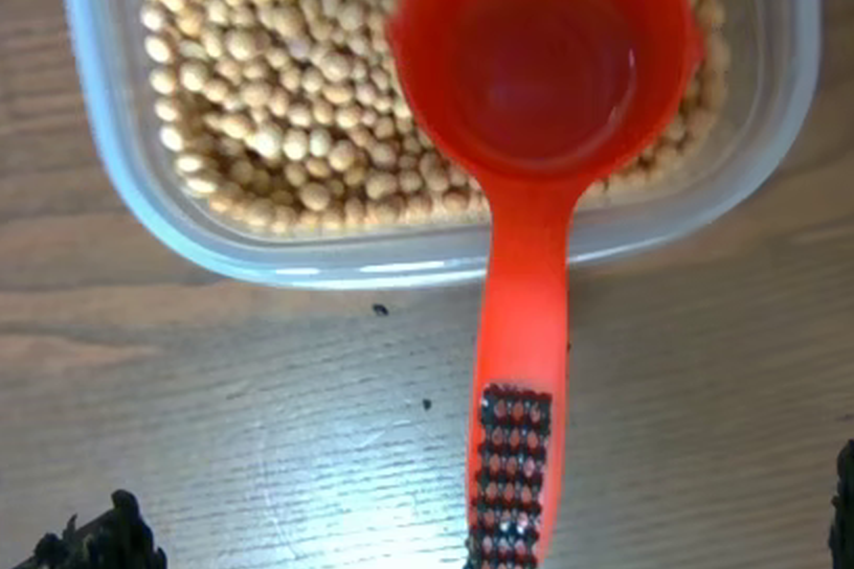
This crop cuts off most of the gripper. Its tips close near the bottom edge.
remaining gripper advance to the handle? 2.4 inches
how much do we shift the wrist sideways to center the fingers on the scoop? 0.7 inches right
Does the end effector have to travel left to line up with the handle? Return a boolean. false
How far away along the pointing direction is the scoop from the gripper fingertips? 3.8 inches
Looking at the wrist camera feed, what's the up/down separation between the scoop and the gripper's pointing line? 2.4 inches up
